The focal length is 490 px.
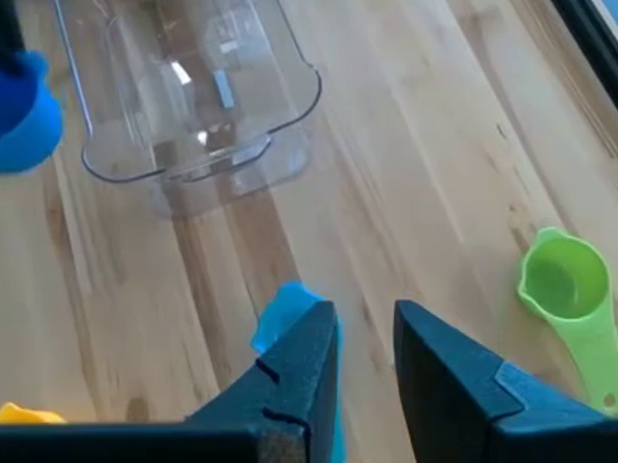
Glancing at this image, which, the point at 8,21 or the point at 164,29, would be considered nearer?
the point at 8,21

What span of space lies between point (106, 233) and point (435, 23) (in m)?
0.364

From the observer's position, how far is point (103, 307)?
1.328 ft

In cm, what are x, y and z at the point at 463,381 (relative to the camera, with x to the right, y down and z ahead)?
(2.2, 2.1, 6.8)

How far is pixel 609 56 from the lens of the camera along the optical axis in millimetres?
434

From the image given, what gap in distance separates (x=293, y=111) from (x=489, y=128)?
0.178 meters

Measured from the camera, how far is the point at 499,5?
47.3cm

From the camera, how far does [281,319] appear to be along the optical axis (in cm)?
37.2

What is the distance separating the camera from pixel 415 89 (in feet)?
1.476

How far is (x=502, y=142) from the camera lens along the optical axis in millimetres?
429

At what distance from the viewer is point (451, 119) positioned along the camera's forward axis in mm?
439

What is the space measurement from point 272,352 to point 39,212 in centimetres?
42.6

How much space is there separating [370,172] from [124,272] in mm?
227

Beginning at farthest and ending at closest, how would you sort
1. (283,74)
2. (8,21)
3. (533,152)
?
(283,74), (533,152), (8,21)

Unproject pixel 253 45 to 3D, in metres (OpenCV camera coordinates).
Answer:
(-0.053, -0.179, 0.474)

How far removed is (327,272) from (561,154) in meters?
0.233

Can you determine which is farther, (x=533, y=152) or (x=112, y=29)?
(x=112, y=29)

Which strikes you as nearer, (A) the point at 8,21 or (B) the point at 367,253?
(A) the point at 8,21

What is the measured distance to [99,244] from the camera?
0.422m

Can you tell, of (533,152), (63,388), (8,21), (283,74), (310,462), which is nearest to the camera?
(310,462)

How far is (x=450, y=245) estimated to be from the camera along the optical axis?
15.91 inches

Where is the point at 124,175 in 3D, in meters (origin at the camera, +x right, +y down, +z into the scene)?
(-0.165, -0.050, 0.440)

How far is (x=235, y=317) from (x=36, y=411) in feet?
0.556
